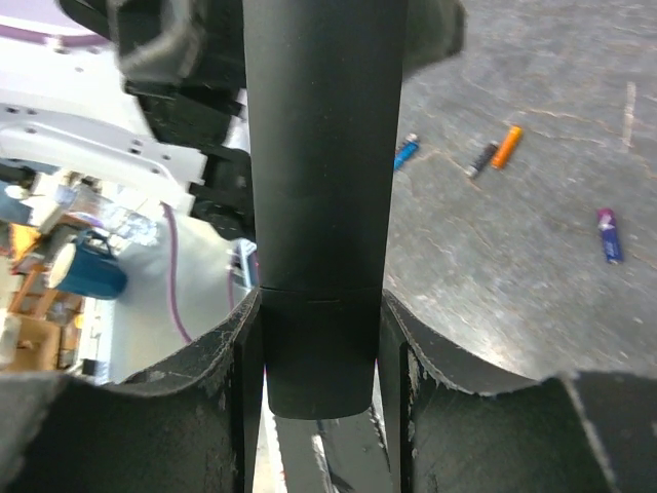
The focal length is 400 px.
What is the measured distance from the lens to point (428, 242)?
1.321 ft

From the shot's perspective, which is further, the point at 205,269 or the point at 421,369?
the point at 205,269

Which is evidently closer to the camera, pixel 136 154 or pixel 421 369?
pixel 421 369

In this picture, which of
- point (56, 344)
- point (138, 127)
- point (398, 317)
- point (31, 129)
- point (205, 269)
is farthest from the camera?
point (56, 344)

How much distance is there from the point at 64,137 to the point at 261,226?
0.355 meters

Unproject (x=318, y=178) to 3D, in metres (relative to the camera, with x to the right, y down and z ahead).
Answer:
(-0.002, -0.018, 0.106)

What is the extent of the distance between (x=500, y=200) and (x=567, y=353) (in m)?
0.146

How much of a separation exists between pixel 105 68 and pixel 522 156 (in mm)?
359

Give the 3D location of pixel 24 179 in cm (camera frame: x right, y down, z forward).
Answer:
(-90.3, -20.2, 118.4)

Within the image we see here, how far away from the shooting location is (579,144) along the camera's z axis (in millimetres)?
348

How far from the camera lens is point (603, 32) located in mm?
375

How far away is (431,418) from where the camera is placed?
0.063 metres

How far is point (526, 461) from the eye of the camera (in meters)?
0.041

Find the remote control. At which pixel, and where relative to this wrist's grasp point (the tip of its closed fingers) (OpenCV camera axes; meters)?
[319, 185], offset (0.000, -0.035, -0.043)

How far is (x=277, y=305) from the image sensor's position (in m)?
0.121

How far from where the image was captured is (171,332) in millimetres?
618

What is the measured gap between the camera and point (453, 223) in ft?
1.292

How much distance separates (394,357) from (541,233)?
298 millimetres
